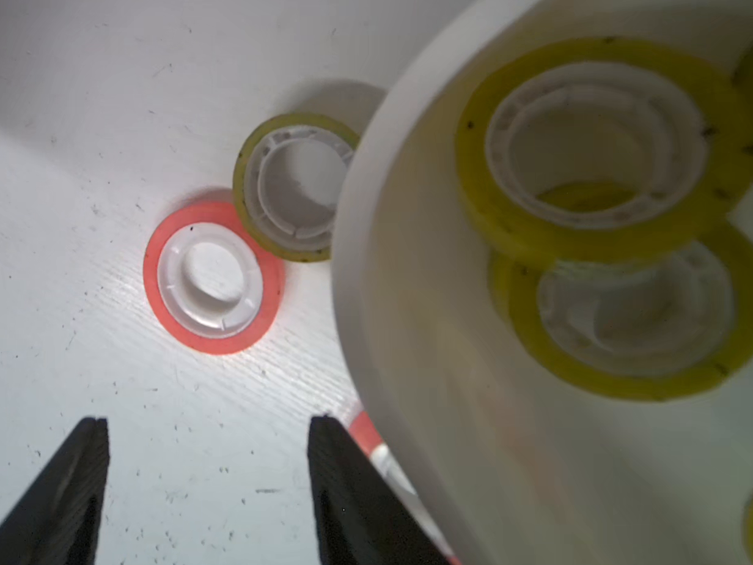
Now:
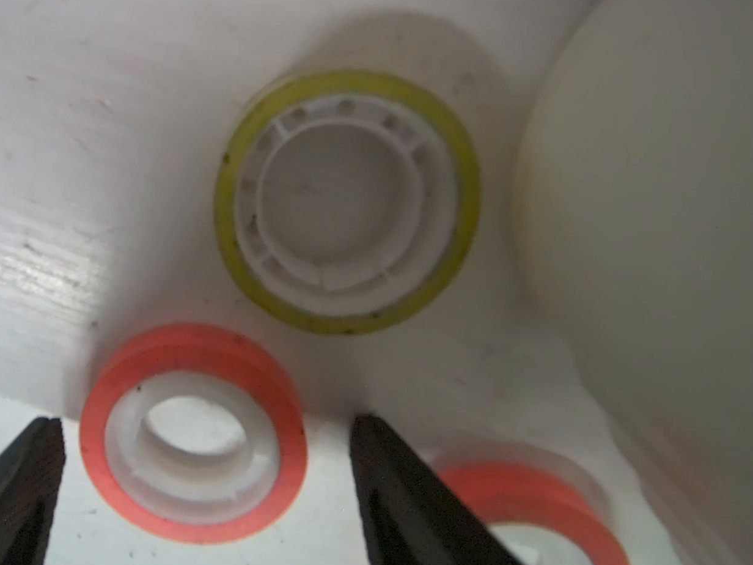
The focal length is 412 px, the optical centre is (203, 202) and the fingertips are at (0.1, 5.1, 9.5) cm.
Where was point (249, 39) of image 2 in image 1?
[266, 95]
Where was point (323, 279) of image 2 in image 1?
[295, 233]
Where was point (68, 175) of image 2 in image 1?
[163, 165]
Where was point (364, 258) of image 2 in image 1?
[321, 226]
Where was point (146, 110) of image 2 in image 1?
[207, 130]
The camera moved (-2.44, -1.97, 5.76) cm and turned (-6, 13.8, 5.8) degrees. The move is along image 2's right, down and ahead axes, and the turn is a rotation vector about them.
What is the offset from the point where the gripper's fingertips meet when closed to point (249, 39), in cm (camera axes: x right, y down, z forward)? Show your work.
In image 1: (266, 95)
Lens distortion: small
Corrected for the turn = (266, 95) rotated by (6, -13.8, -5.8) degrees = (153, 47)
Shift in x = 153 − 249 = -96 px
Pixels from centre = 153 − 203 = -50 px
Depth = (focal length × move right − pixels from centre × move ahead) / shift = (412 × (-2.44) − (-50) × 5.76) / (-96) = (-1005.28 − (-288)) / (-96) = -717.28 / (-96) = 7.5 cm
Right of the camera ≈ 0.8 cm
Down from the camera ≈ -2.8 cm
Offset = (right, down, depth) − fingertips = (0.8, -2.8, 7.5) − (0.1, 5.1, 9.5) = (0.7, -7.9, -2.0) cm
Is that point where the fingertips would close? no
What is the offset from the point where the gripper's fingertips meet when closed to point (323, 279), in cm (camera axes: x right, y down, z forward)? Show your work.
In image 1: (295, 233)
Lens distortion: small
Corrected for the turn = (295, 233) rotated by (6, -13.8, -5.8) degrees = (195, 185)
Shift in x = 195 − 323 = -128 px
Pixels from centre = 195 − 203 = -8 px
Depth = (focal length × move right − pixels from centre × move ahead) / shift = (412 × (-2.44) − (-8) × 5.76) / (-128) = (-1005.28 − (-46.08)) / (-128) = -959.2 / (-128) = 7.5 cm
Right of the camera = (x − centre x) × depth / focal length = (323 − 203) × 7.5 / 412 = 2.2 cm
Down from the camera = (y − centre y) × depth / focal length = (279 − 202) × 7.5 / 412 = 1.4 cm
Offset = (right, down, depth) − fingertips = (2.2, 1.4, 7.5) − (0.1, 5.1, 9.5) = (2.1, -3.7, -2.0) cm
Is that point where the fingertips would close? no
